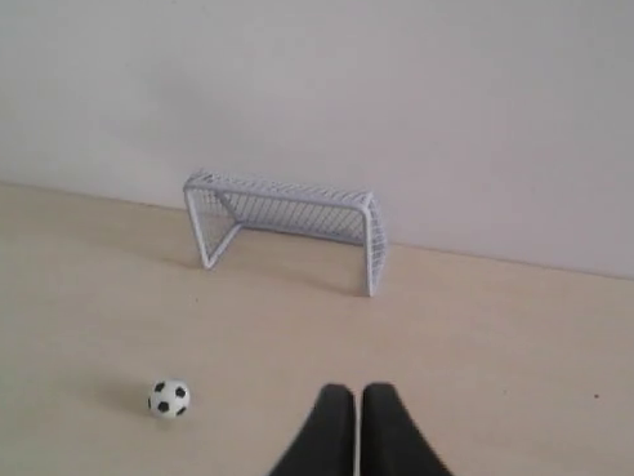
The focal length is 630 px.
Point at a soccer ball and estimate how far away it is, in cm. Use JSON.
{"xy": [170, 399], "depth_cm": 55.8}
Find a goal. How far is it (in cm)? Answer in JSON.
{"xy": [286, 227], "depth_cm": 76.8}
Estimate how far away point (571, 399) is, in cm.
58.1
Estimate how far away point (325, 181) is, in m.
0.713
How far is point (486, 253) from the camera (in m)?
0.726
